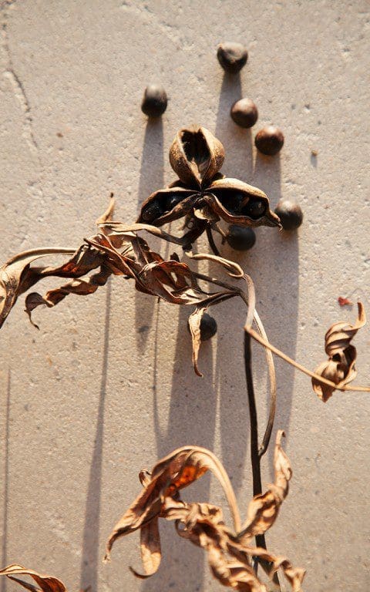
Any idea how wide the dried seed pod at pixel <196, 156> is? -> roughly 1.9 cm
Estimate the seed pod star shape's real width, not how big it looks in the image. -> roughly 4.2 cm
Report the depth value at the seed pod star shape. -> roughly 28.5 cm
